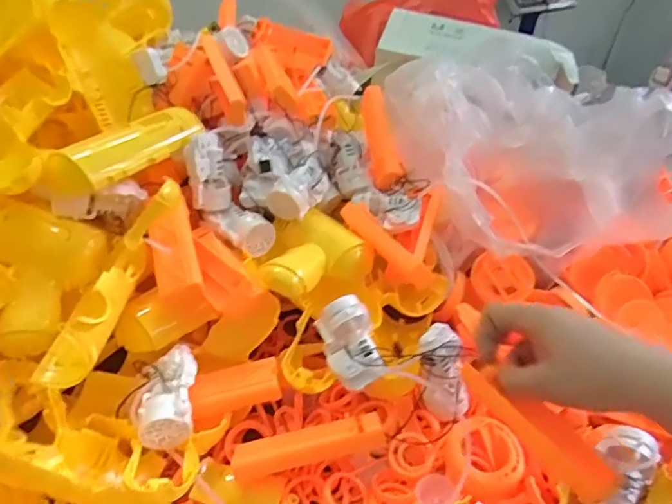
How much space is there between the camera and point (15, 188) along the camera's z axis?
0.38 metres

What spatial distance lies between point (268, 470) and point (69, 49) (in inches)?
16.24

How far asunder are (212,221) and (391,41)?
44.9 centimetres

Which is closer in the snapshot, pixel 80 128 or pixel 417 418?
pixel 417 418

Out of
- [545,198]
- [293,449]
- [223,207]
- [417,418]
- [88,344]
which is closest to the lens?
[88,344]

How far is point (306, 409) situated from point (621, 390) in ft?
0.78

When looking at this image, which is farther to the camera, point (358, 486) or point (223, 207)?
point (223, 207)

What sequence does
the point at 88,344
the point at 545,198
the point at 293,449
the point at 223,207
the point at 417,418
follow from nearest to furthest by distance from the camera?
the point at 88,344
the point at 293,449
the point at 417,418
the point at 223,207
the point at 545,198

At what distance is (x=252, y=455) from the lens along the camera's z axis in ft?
1.20

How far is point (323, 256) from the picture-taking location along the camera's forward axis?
44.8 centimetres

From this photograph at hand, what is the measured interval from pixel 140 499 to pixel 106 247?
0.677 ft

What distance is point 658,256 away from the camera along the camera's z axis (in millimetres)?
496

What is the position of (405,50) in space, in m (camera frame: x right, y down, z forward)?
(0.101, -0.292, 0.740)

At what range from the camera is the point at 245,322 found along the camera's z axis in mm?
428

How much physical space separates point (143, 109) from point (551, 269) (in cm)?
43.1

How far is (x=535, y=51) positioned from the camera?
2.436 ft

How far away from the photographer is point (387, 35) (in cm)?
76.2

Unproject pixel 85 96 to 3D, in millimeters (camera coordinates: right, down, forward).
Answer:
(-224, -139, 458)

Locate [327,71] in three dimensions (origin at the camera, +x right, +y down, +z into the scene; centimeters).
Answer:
(-1.1, -24.0, 68.0)

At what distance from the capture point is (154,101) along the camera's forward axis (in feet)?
1.68

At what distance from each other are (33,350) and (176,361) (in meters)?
0.11

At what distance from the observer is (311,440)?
1.202 ft

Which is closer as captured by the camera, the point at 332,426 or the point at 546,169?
the point at 332,426
